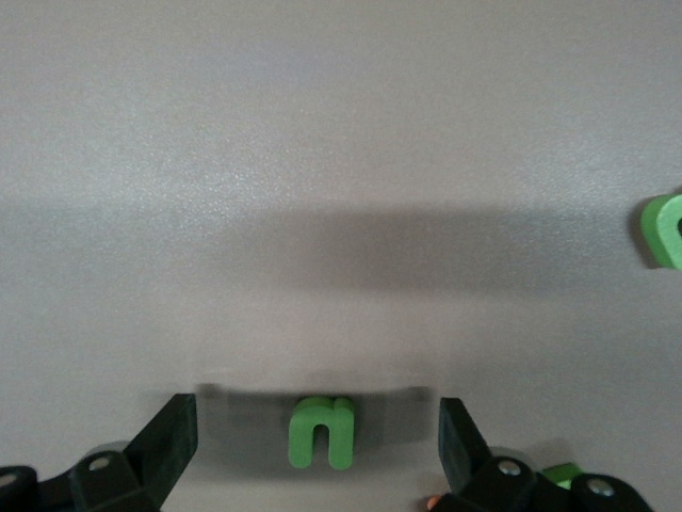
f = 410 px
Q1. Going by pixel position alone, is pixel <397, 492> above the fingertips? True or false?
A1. False.

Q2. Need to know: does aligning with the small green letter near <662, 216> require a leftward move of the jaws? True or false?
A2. False.

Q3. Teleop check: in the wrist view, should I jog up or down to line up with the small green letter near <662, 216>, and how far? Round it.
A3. 0.08 m up.

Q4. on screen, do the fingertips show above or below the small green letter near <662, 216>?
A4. Below.

